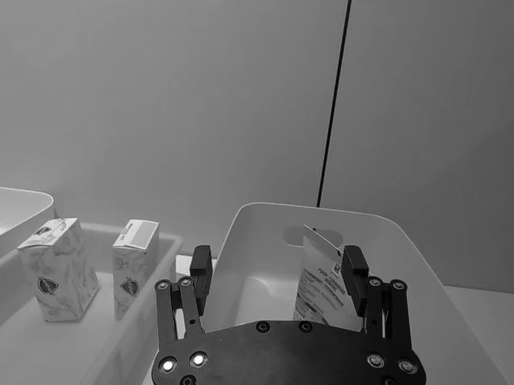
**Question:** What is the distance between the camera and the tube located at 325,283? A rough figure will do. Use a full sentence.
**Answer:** In this image, the depth of the tube located at 325,283 is roughly 22 cm.

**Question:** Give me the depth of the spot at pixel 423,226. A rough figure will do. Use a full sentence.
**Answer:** By my estimate, the spot at pixel 423,226 is 45 cm from the camera.

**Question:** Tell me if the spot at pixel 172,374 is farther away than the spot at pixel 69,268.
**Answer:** no

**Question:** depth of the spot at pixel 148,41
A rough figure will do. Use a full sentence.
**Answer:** From where the picture was taken, the spot at pixel 148,41 is about 39 cm away.

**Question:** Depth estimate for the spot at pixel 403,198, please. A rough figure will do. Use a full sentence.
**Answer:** In this image, the depth of the spot at pixel 403,198 is roughly 44 cm.

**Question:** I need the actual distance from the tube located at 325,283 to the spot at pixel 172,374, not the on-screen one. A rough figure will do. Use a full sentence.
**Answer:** The segment joining the tube located at 325,283 and the spot at pixel 172,374 has a length of 13 cm.

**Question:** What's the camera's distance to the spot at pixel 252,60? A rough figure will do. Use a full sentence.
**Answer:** In this image, the depth of the spot at pixel 252,60 is roughly 39 cm.

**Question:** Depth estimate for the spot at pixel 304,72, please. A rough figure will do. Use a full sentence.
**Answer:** The depth at the spot at pixel 304,72 is 39 cm.

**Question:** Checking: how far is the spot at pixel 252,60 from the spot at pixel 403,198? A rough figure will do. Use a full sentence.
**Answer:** The spot at pixel 403,198 lies at a distance from the spot at pixel 252,60 of about 28 cm.

